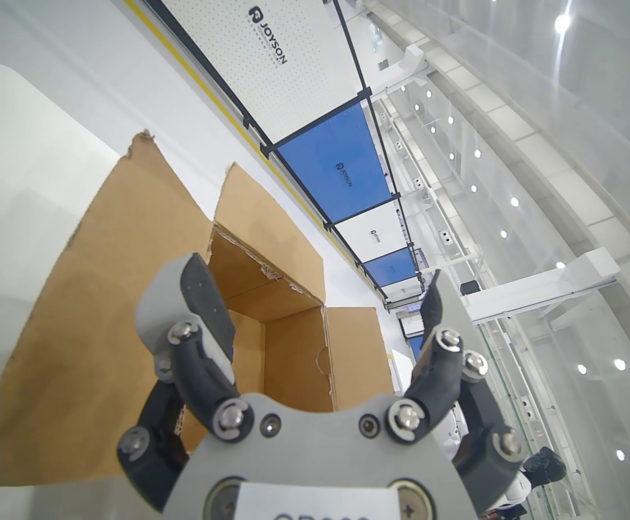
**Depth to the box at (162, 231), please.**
approximately 0.18m

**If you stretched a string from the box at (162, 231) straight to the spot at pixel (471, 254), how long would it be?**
approximately 7.06m

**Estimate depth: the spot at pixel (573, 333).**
approximately 4.99m

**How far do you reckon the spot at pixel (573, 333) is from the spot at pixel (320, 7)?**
approximately 7.62m

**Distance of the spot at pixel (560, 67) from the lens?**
approximately 3.43m

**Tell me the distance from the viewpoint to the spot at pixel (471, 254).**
approximately 6.00m

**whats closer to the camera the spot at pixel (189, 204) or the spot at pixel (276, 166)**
the spot at pixel (189, 204)

